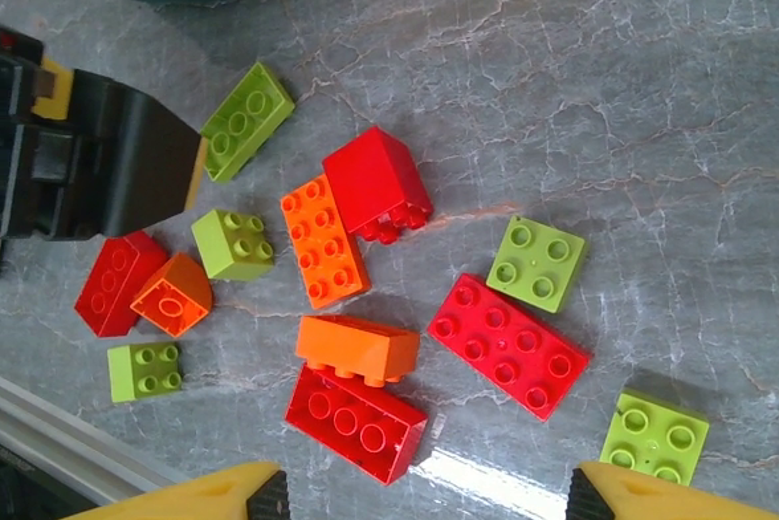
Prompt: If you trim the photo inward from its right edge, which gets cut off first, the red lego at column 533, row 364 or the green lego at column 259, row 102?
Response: The red lego

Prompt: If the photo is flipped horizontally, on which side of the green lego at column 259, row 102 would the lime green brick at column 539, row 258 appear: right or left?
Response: Left

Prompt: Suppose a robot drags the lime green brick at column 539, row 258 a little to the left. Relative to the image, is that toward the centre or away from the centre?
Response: Toward the centre

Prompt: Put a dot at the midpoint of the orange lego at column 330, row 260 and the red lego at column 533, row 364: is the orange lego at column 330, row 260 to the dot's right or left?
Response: Left

